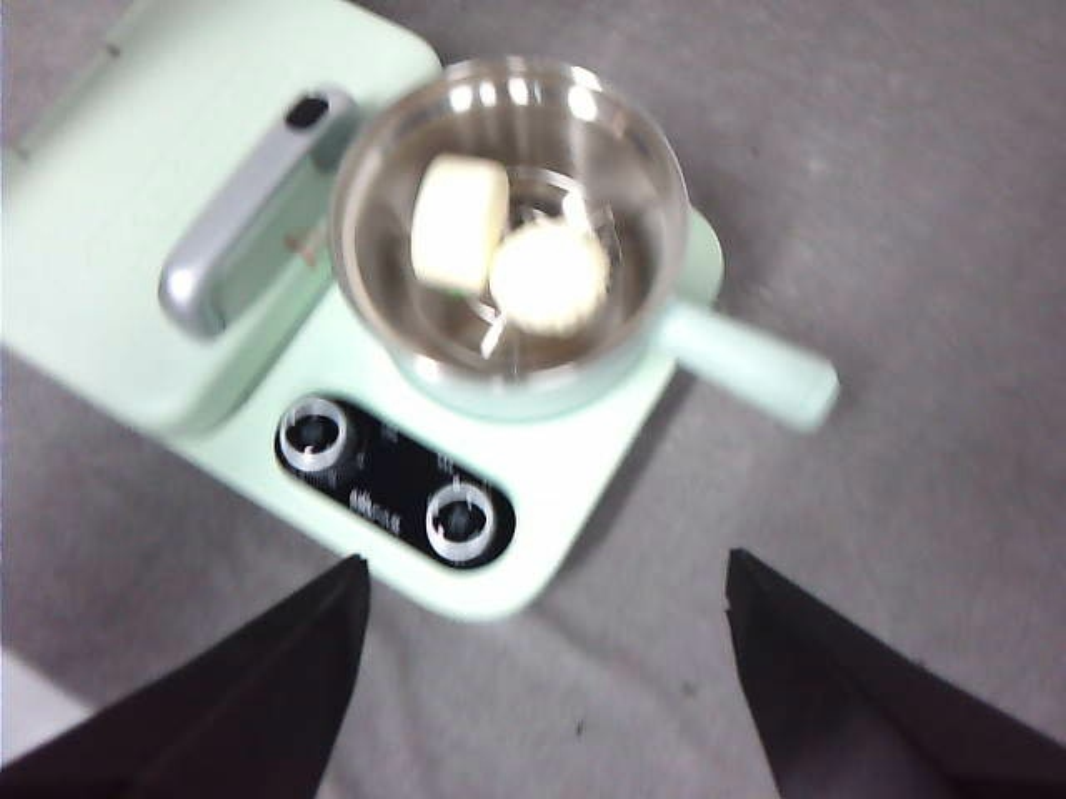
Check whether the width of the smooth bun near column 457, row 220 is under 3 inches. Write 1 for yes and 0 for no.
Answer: 1
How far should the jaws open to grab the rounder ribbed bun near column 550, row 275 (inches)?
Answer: 2.1 inches.
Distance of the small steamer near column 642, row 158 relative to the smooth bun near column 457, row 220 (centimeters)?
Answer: 8.5 centimeters.
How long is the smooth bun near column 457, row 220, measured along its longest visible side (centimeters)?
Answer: 6.1 centimeters.
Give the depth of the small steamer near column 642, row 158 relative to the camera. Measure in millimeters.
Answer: 314 millimeters.
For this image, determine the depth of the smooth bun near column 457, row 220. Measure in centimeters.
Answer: 33.7 centimeters.
